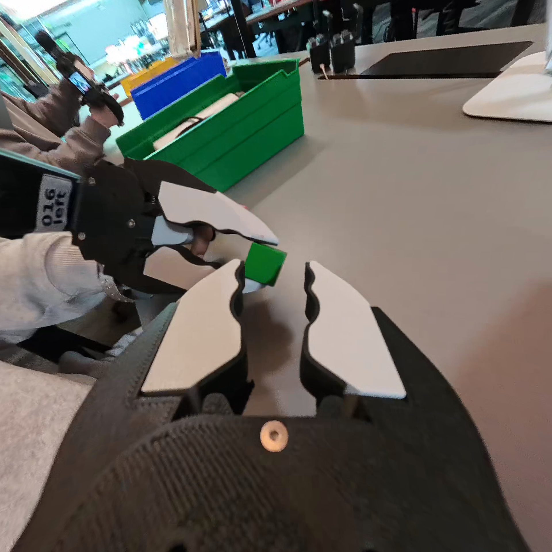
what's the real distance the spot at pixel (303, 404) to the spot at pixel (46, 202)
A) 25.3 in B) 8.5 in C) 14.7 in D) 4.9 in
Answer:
B) 8.5 in
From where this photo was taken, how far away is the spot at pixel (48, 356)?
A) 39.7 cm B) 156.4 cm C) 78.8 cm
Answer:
A) 39.7 cm
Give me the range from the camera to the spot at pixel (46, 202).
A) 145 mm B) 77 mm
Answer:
A) 145 mm
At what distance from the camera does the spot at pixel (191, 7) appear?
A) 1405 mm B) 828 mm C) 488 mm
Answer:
B) 828 mm
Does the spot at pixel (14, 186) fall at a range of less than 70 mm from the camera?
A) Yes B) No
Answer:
B) No
